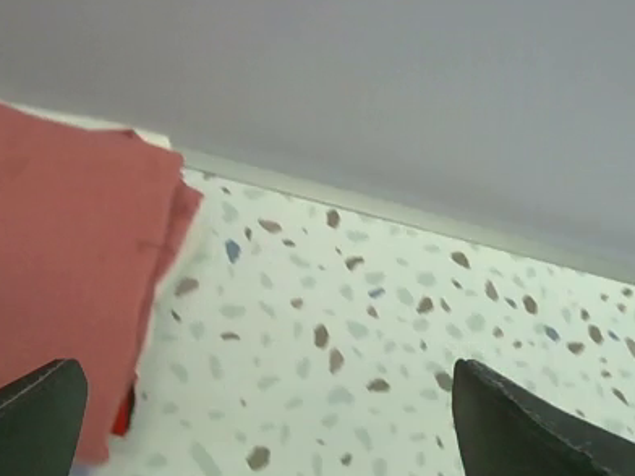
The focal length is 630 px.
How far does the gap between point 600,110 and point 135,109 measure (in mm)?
391

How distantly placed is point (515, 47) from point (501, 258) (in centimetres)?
21.7

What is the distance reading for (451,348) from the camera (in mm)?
544

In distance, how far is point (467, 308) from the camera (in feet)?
1.875

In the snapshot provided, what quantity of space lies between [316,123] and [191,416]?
0.267m

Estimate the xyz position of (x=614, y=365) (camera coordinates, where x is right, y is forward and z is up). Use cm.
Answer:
(27.7, 58.8, -11.9)

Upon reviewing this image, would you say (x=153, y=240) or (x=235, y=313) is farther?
(x=235, y=313)

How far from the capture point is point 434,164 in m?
0.582

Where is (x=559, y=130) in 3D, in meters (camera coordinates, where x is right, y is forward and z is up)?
(0.200, 0.532, 0.089)

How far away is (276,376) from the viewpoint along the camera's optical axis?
48.2cm

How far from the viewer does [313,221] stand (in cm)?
57.2

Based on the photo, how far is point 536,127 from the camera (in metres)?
0.532

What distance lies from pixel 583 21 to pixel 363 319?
277 mm

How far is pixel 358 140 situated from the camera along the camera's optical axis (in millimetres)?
565

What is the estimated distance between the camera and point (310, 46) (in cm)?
48.7

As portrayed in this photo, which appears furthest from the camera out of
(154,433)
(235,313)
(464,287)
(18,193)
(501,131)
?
(464,287)

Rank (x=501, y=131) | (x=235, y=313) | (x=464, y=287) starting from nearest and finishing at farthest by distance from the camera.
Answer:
(x=235, y=313), (x=501, y=131), (x=464, y=287)

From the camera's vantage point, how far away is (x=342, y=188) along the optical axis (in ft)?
1.987

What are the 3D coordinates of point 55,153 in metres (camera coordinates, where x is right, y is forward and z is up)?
(-0.170, 0.408, 0.055)

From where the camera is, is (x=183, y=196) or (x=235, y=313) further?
(x=235, y=313)

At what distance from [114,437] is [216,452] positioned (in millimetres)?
71

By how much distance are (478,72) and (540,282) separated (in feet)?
0.748

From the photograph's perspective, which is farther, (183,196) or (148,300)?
(183,196)
